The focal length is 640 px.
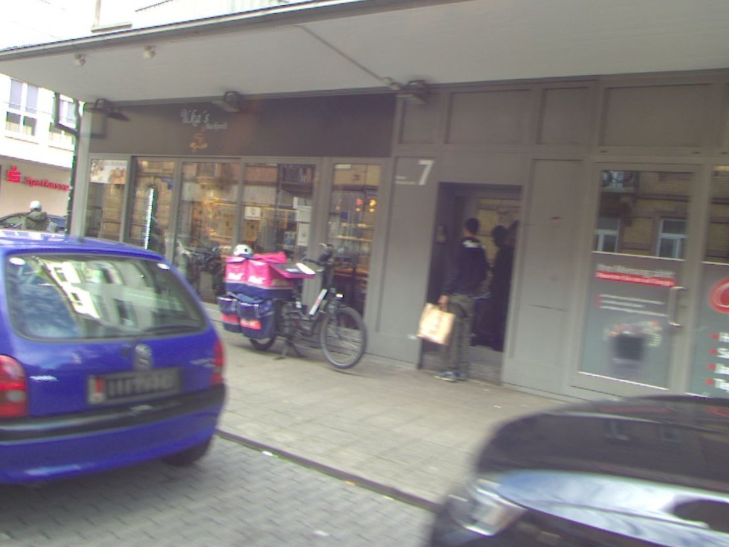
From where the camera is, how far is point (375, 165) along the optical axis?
8401mm

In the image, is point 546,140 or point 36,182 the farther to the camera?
point 36,182

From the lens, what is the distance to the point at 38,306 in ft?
14.2

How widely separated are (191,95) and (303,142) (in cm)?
249

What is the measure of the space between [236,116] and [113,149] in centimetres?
305

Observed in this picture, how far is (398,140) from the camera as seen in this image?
812 cm

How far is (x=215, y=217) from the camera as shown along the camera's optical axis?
14.3 meters

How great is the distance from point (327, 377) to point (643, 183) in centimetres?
605

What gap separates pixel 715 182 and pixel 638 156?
774 millimetres

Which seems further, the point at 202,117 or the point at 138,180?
the point at 138,180

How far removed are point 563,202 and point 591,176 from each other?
39 cm

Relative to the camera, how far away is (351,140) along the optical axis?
335 inches

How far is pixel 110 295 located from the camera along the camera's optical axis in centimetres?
474

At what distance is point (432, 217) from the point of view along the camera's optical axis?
7.82m

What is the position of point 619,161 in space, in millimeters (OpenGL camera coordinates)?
(2649, 1115, -6556)

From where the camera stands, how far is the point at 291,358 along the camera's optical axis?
793cm

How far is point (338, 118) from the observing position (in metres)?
8.64

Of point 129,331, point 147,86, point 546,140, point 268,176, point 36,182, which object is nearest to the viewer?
point 129,331

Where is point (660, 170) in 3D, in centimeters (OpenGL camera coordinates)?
(298, 99, -634)

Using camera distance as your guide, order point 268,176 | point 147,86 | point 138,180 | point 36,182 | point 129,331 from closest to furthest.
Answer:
1. point 129,331
2. point 147,86
3. point 138,180
4. point 268,176
5. point 36,182

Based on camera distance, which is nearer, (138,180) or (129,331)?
(129,331)

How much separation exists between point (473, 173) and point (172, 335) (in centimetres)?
477

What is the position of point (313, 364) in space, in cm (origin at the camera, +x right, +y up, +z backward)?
(-59, -103, -760)
